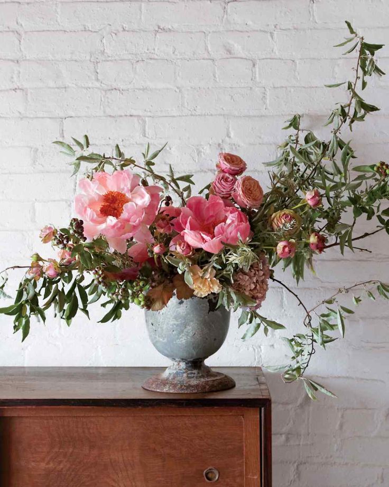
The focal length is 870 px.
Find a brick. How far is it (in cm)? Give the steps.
Location: (225, 100)
Endpoints: (185, 99), (264, 100)
Size in the image = √((264 - 185)² + (100 - 99)²) = 79 px
Real size ≈ 20.6 cm
Distance = focal length × real size / size in the image = 870 × 20.6 / 79 = 226.9 cm
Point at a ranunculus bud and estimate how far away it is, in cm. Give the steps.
Location: (286, 222)
Endpoints: (270, 218), (300, 225)
Size in the image = √((300 - 270)² + (225 - 218)²) = 31 px
Real size ≈ 6.3 cm
Distance = focal length × real size / size in the image = 870 × 6.3 / 31 = 176.8 cm
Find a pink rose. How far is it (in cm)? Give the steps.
Location: (248, 192)
Endpoints: (241, 177), (255, 207)
Size in the image = √((255 - 241)² + (207 - 177)²) = 33 px
Real size ≈ 6.8 cm
Distance = focal length × real size / size in the image = 870 × 6.8 / 33 = 179.3 cm
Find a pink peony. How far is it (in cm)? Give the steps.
Location: (117, 207)
Endpoints: (77, 195), (153, 219)
Size in the image = √((153 - 77)² + (219 - 195)²) = 80 px
Real size ≈ 16.1 cm
Distance = focal length × real size / size in the image = 870 × 16.1 / 80 = 175.1 cm
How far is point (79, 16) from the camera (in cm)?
230.2
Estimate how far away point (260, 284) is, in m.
1.79
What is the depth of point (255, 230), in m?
1.81
